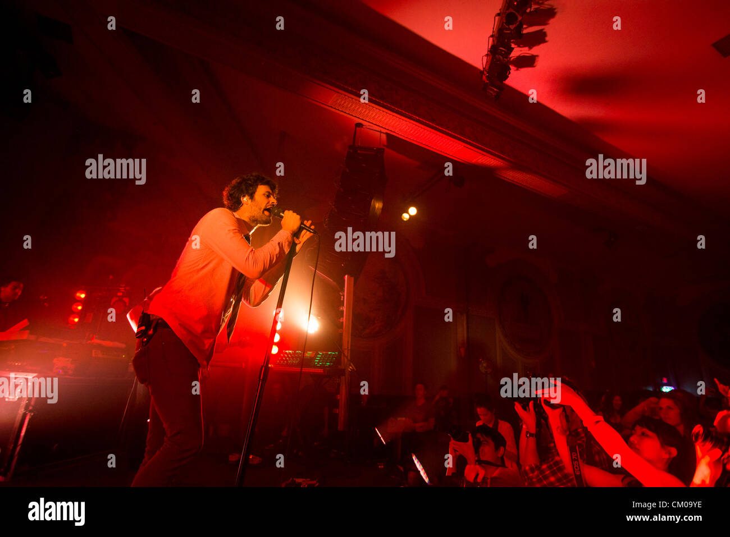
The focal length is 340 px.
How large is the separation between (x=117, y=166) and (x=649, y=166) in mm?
8027

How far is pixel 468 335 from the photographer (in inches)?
296

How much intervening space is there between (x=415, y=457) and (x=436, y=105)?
3888 mm

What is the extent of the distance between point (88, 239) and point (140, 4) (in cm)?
303

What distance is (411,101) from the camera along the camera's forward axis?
13.1 feet

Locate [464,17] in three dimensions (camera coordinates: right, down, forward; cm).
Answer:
(95, -240, 322)

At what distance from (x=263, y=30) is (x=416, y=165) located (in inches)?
117

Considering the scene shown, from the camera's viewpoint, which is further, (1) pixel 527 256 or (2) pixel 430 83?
(1) pixel 527 256

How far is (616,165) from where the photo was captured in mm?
5254

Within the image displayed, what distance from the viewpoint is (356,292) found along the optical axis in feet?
21.8

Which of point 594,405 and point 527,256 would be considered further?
point 527,256

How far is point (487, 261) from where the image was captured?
8.27 metres

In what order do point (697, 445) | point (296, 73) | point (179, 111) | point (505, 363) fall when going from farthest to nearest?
point (505, 363) → point (179, 111) → point (296, 73) → point (697, 445)

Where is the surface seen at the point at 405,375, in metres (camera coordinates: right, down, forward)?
(0.79, 2.11, 6.62)

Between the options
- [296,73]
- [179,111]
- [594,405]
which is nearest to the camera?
[296,73]

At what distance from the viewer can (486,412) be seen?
11.0ft

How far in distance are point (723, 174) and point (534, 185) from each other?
3246mm

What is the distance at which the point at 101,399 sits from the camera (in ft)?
10.3

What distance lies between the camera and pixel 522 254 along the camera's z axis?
8711mm

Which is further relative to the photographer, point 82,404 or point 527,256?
point 527,256

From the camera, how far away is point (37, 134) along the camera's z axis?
156 inches

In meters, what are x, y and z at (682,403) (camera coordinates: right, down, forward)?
(3.51, 1.49, 3.72)

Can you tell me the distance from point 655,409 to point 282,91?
18.6 ft
